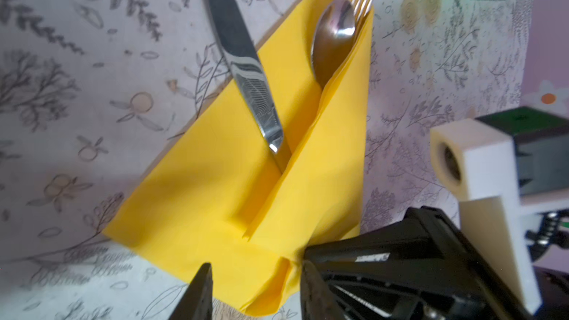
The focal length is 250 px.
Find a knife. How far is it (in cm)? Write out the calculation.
Position in the image: (233, 37)
Opposite edges: (226, 62), (256, 51)
Size in the image = √((256 − 226)² + (62 − 51)²) = 32 px
Actual size ≈ 1.7 cm
Depth = focal length × actual size / size in the image = 250 × 1.7 / 32 = 13.3 cm
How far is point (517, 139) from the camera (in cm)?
10.8
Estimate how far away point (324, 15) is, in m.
0.14
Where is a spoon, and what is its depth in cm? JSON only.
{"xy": [336, 29], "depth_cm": 14.6}
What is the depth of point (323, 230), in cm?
16.9
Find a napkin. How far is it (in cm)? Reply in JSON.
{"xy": [216, 208], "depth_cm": 12.8}
